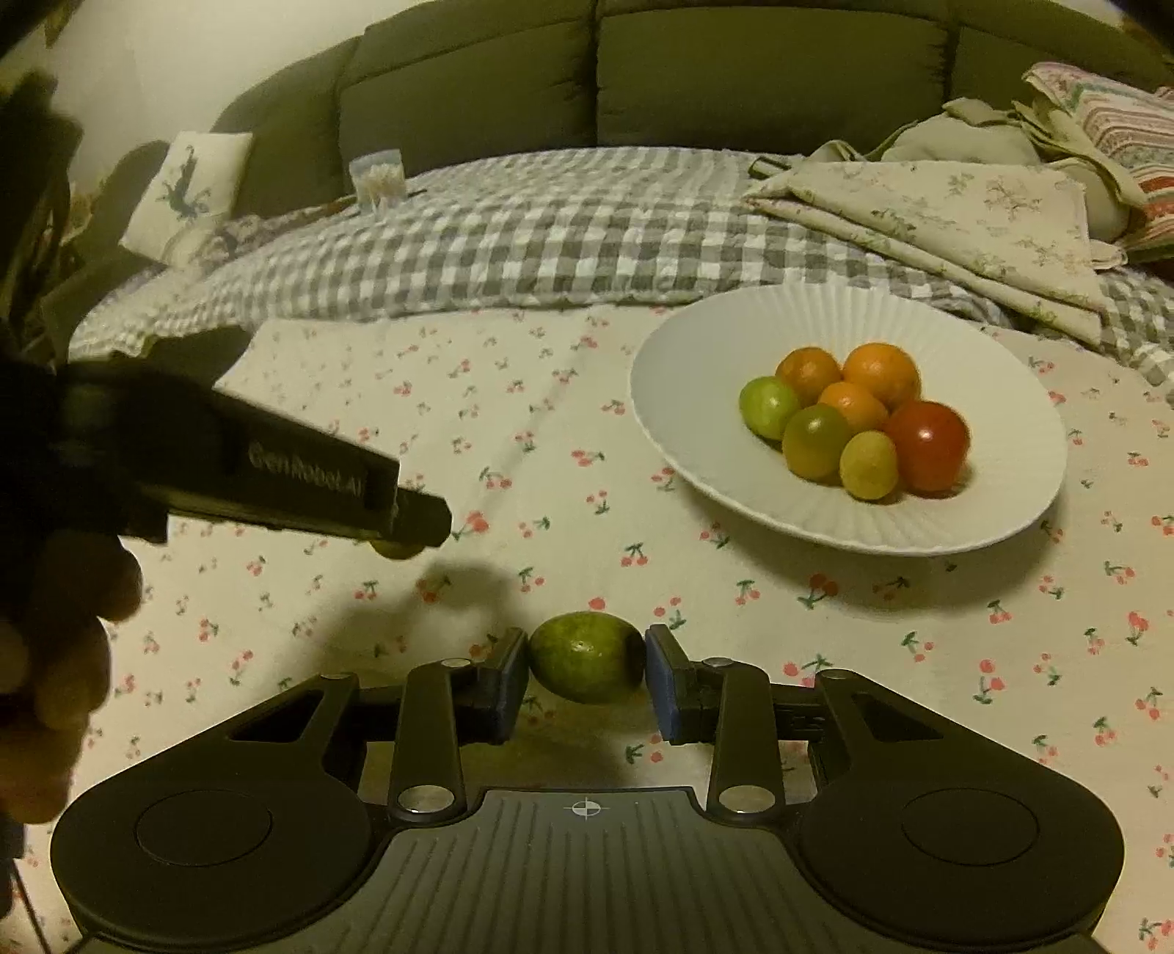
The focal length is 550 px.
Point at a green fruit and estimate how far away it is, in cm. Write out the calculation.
Position in the image: (585, 657)
Edge pixels: (587, 610), (587, 704)
Apparent size = 704 - 610 = 94 px
Real size: about 2.4 cm
Depth = focal length * real size / apparent size = 550 * 2.4 / 94 = 14.0 cm
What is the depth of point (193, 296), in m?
0.62
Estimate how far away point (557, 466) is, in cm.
26.9
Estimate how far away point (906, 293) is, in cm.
30.4
